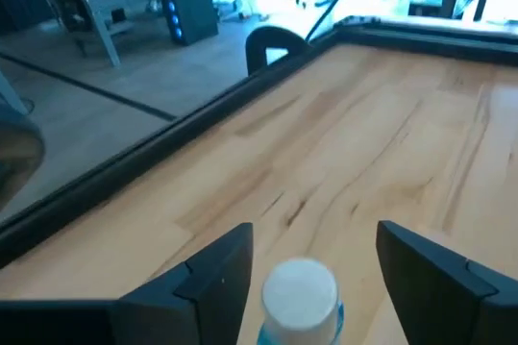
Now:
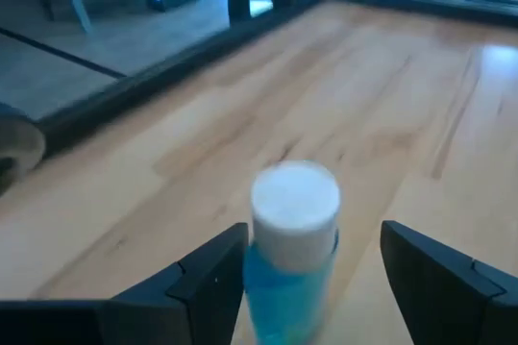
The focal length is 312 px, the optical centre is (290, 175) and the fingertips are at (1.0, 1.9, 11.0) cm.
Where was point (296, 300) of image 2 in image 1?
out of view
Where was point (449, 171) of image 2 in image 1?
[459, 224]
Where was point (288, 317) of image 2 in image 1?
out of view
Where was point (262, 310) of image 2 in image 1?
out of view
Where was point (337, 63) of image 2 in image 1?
[350, 110]
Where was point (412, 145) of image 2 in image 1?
[423, 198]
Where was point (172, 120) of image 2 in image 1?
[192, 173]
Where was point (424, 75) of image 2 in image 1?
[434, 122]
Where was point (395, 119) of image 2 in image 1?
[406, 169]
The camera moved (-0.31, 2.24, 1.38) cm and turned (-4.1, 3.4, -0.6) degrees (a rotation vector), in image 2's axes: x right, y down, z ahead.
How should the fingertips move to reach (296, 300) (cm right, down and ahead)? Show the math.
Same point in image 1: out of view, so can't triangulate
Estimated depth ≈ 9.2 cm
Right of the camera = (x − centre x) × depth / focal length = (296 − 290) × 9.2 / 312 = 0.2 cm
Down from the camera = (y − centre y) × depth / focal length = (300 − 175) × 9.2 / 312 = 3.7 cm
From the fingertips = (right, down, depth) − fingertips = (0.2, 3.7, 9.2) − (1.0, 1.9, 11.0) = (-0.8, 1.8, -1.8) cm
Between the fingers? maybe
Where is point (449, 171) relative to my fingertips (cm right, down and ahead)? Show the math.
Same point in image 1: (459, 224)
Lens distortion: small
Corrected for the turn = (459, 224) rotated by (4.1, -3.4, 0.6) degrees = (434, 202)
Shift in y = 202 − 171 = 31 px
Pixels from centre = 202 − 175 = 27 px
Depth = (focal length × move down − pixels from centre × move ahead) / shift = (312 × 2.24 − 27 × 1.38) / 31 = (698.88 − 37.26) / 31 = 661.62 / 31 = 21.3 cm
Right of the camera = (x − centre x) × depth / focal length = (449 − 290) × 21.3 / 312 = 10.9 cm
Down from the camera = (y − centre y) × depth / focal length = (171 − 175) × 21.3 / 312 = -0.3 cm
From the fingertips = (right, down, depth) − fingertips = (10.9, -0.3, 21.3) − (1.0, 1.9, 11.0) = (9.9, -2.2, 10.3) cm
Between the fingers? no
